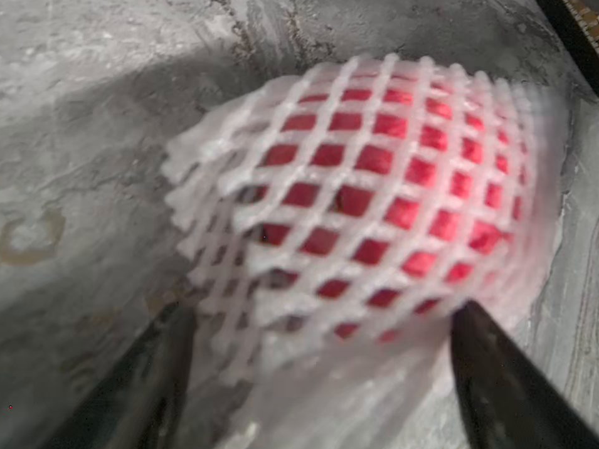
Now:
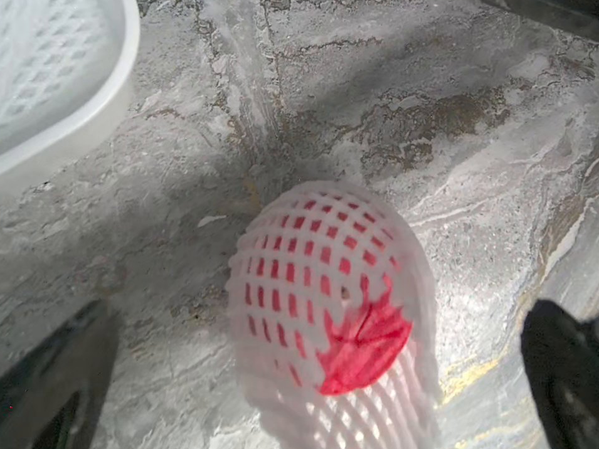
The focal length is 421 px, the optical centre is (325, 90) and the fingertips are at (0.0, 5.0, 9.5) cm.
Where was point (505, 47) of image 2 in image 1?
[487, 38]
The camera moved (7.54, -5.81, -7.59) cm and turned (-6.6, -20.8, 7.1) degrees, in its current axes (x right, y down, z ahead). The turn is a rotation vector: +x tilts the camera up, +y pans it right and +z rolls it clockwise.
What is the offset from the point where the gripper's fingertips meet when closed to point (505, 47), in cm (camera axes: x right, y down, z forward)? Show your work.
In image 1: (487, 38)
Lens distortion: small
With the camera's turn undone = (487, 38) rotated by (6.6, 20.8, -7.1) degrees = (696, -69)
Shift in x = 696 - 505 = 191 px
Pixels from centre = 696 - 325 = 371 px
Depth = (focal length * move right - pixels from centre * move ahead) / shift = (421 * 7.54 - 371 * (-7.59)) / 191 = (3174.34 - (-2815.89)) / 191 = 5990.23 / 191 = 31.4 cm
Right of the camera ≈ 13.5 cm
Down from the camera ≈ -3.0 cm
Offset = (right, down, depth) - fingertips = (13.5, -3.0, 31.4) - (0.0, 5.0, 9.5) = (13.5, -8.0, 21.9) cm
Between the fingers? no
